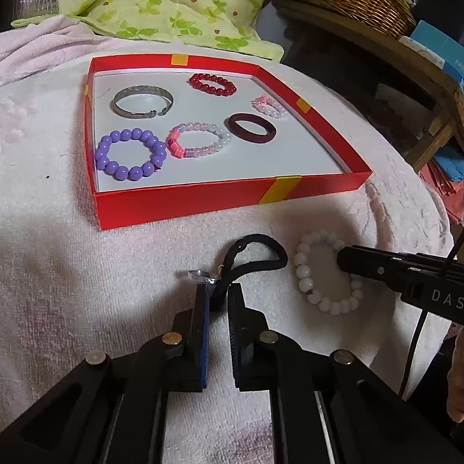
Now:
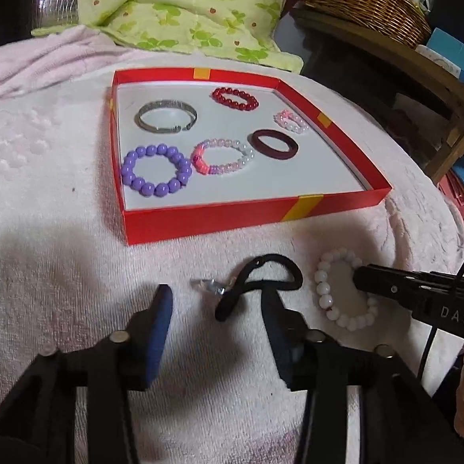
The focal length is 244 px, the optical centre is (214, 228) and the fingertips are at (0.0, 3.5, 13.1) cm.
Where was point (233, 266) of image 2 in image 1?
[212, 251]
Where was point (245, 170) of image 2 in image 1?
[221, 153]
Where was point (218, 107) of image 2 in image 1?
[195, 92]
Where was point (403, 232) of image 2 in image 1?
[384, 216]
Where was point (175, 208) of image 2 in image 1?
[146, 189]
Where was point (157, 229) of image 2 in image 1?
[129, 212]
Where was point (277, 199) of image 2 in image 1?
[253, 179]
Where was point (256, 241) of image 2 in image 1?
[232, 224]
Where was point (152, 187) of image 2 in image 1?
[126, 171]
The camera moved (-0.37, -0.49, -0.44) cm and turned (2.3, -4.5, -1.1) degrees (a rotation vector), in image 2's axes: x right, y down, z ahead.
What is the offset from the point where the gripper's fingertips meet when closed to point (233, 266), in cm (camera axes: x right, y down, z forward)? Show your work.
In image 1: (212, 251)
Lens distortion: small
Without the rotation = (212, 251) rotated by (-2.3, 4.5, 1.1) degrees = (231, 261)
Disparity in y = 261 - 266 = -5 px, too small to triangulate
Depth by eye ~ 15.4 cm
Right of the camera = (x - centre x) * depth / focal length = (233 - 214) * 15.4 / 244 = 1.2 cm
Down from the camera = (y - centre y) * depth / focal length = (266 - 228) * 15.4 / 244 = 2.4 cm
Offset = (right, down, depth) - fingertips = (1.2, 2.4, 15.4) - (0.0, 3.5, 13.1) = (1.2, -1.1, 2.3) cm
Between the fingers? no
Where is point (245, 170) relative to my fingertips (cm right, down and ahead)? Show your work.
In image 1: (221, 153)
Lens distortion: small
Without the rotation = (221, 153) rotated by (-2.3, 4.5, 1.1) degrees = (241, 164)
Disparity in y = 164 - 170 = -6 px, too small to triangulate
Depth by eye ~ 20.9 cm
Right of the camera = (x - centre x) * depth / focal length = (245 - 214) * 20.9 / 244 = 2.7 cm
Down from the camera = (y - centre y) * depth / focal length = (170 - 228) * 20.9 / 244 = -5.0 cm
Offset = (right, down, depth) - fingertips = (2.7, -5.0, 20.9) - (0.0, 3.5, 13.1) = (2.7, -8.5, 7.8) cm
Between the fingers? no
